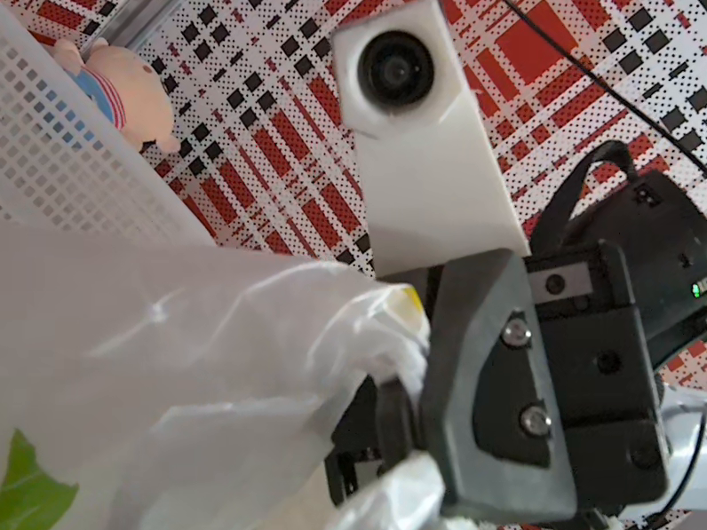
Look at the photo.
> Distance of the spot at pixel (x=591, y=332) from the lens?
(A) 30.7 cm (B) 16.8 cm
B
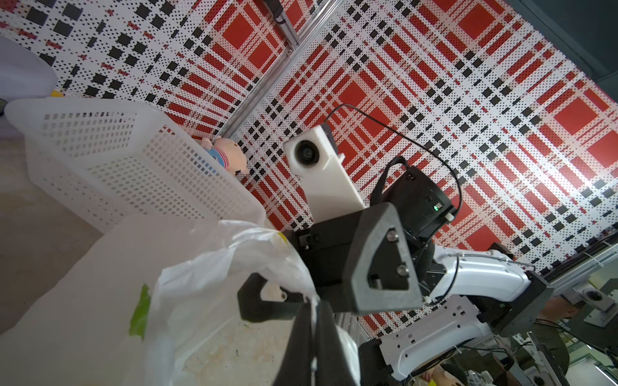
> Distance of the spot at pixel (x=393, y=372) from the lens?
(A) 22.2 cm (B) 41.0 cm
B
